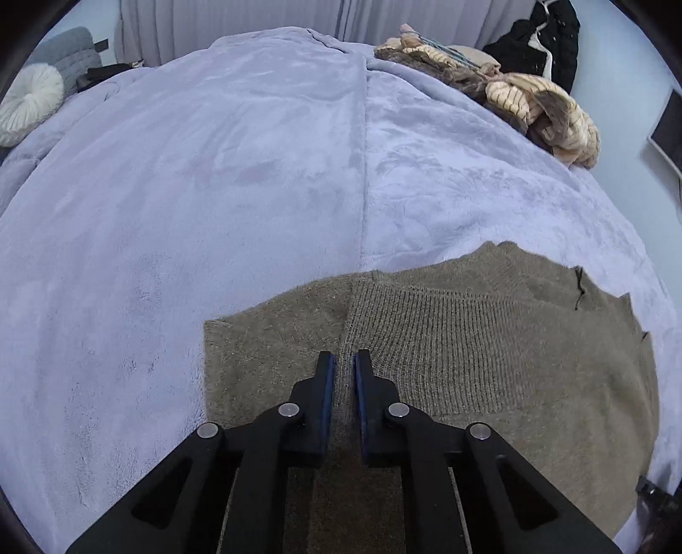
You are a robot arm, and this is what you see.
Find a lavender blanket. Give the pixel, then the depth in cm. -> (213,171), 18 centimetres
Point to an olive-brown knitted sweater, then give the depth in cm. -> (469,362), 12 centimetres
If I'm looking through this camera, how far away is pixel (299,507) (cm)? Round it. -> 8 centimetres
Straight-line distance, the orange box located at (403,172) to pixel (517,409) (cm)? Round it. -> not in this picture
